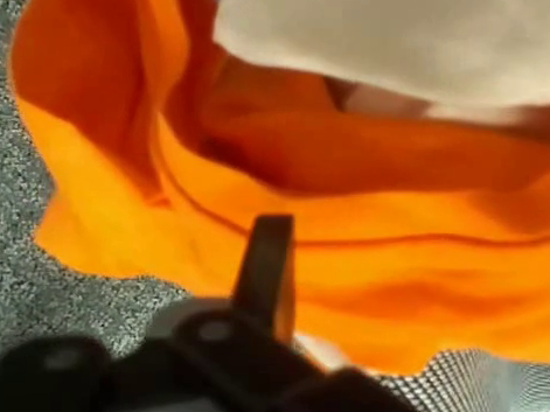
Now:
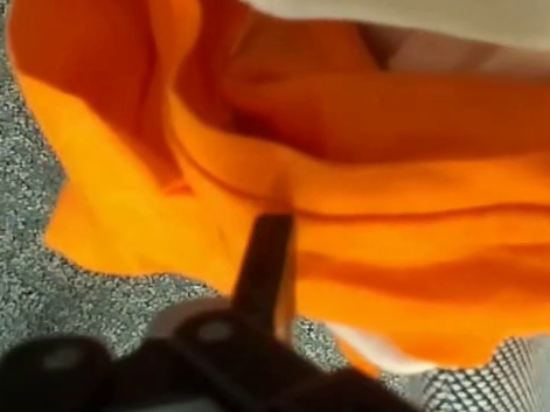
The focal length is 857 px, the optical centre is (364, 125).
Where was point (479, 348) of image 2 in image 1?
[416, 358]
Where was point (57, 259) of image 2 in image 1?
[47, 254]
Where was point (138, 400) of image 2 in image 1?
on the gripper
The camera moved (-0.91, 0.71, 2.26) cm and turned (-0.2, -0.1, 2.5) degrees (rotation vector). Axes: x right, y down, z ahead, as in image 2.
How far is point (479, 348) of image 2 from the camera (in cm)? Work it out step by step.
Same point in image 1: (416, 358)
Lens distortion: small
Without the rotation = (416, 358) rotated by (0.2, 0.1, -2.5) degrees = (427, 352)
Shift in x = 427 - 479 = -52 px
Pixels from centre = 427 - 364 = 63 px
Depth = (focal length · move right - pixels from centre · move ahead) / shift = (857 · (-0.91) - 63 · 2.26) / (-52) = (-779.87 - 142.38) / (-52) = -922.25 / (-52) = 17.7 cm
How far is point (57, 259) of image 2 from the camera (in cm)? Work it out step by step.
Same point in image 1: (47, 254)
Lens distortion: small
Without the rotation = (47, 254) rotated by (0.2, 0.1, -2.5) degrees = (55, 265)
Shift in y = 265 - 259 = 6 px, too small to triangulate
Estimated depth ≈ 99.8 cm
